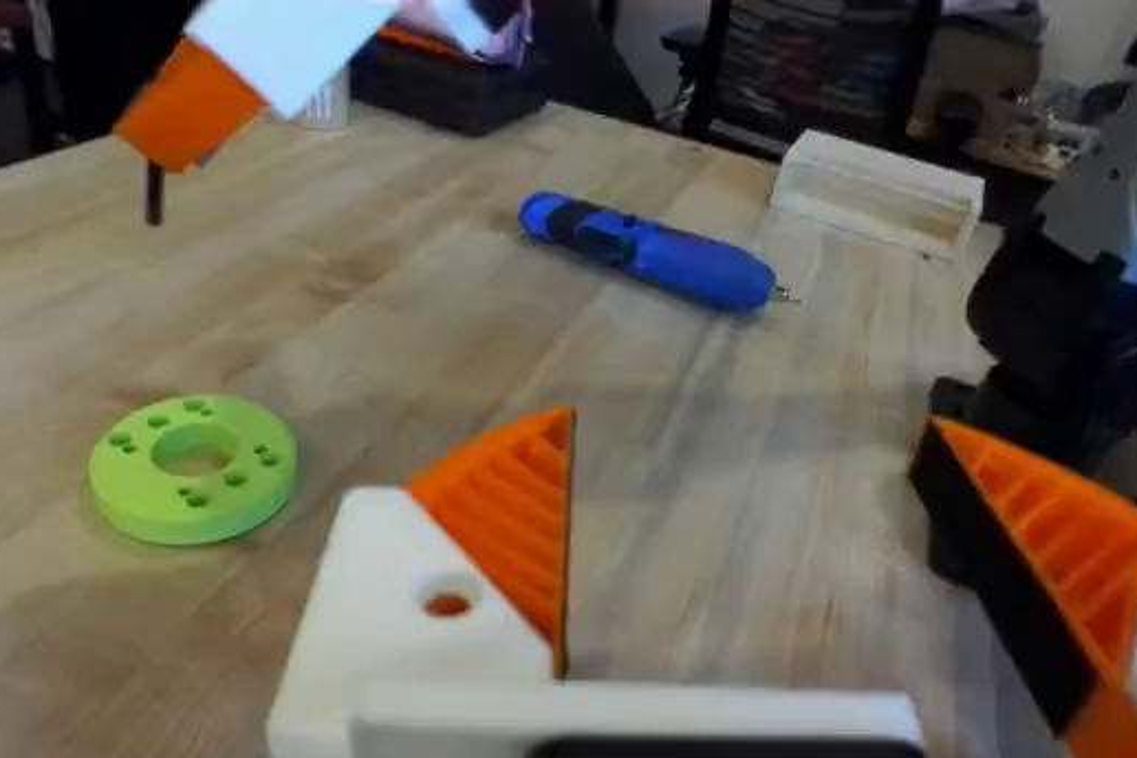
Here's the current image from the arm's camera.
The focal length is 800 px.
is the blue screwdriver at (677,261) thinner than 20 mm across
No
what is distance of the green round disc at (192,461) to the camera
387 mm
What would a ruler say the blue screwdriver at (677,261) is, lengthwise?
224 mm
What's the z-distance of the blue screwdriver at (677,261) from the camera?
590 mm
